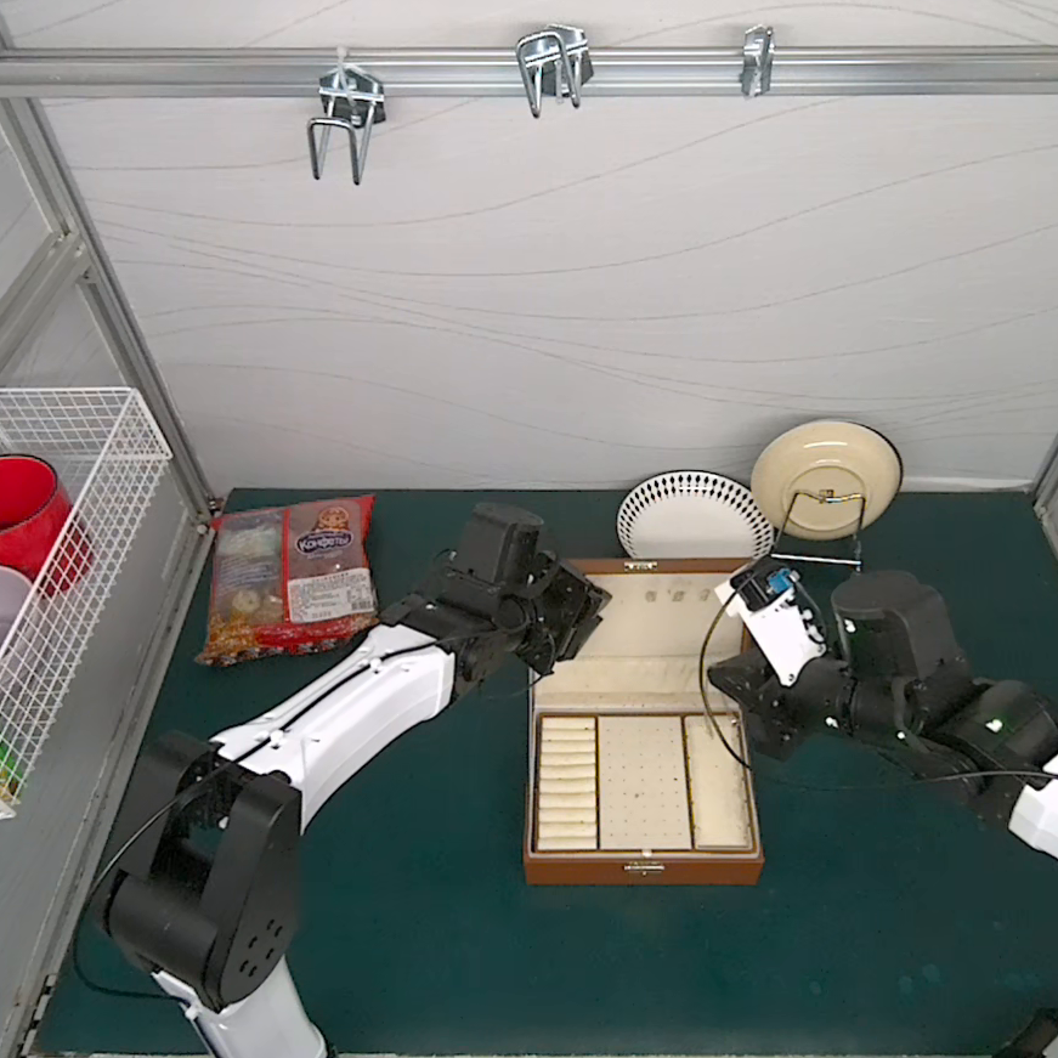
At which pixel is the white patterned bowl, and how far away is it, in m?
(668, 515), 1.203 m
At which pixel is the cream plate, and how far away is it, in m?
(819, 481), 1.055 m
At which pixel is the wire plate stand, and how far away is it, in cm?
(775, 552), 113.3 cm
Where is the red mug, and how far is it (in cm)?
(0, 509), 66.3 cm
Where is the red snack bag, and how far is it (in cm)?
(298, 576), 109.1 cm
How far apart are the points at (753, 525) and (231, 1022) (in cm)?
84.8
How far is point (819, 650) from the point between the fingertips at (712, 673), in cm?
10.5
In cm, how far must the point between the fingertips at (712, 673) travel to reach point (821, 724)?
13.0
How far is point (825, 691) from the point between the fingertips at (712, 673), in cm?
13.4
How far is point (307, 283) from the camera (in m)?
1.022
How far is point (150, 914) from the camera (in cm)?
47.7
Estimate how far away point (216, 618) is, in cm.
105.9
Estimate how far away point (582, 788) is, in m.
0.892
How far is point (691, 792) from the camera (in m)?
0.892
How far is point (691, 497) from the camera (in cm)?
122.2
